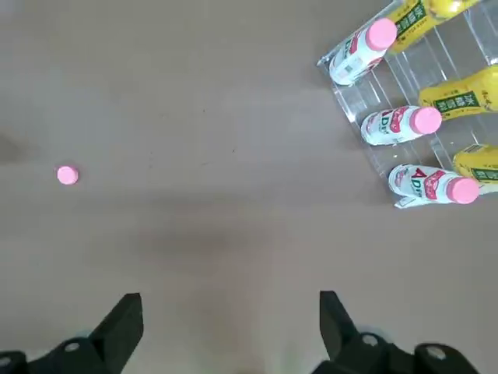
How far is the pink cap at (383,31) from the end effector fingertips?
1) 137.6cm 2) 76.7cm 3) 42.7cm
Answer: 3
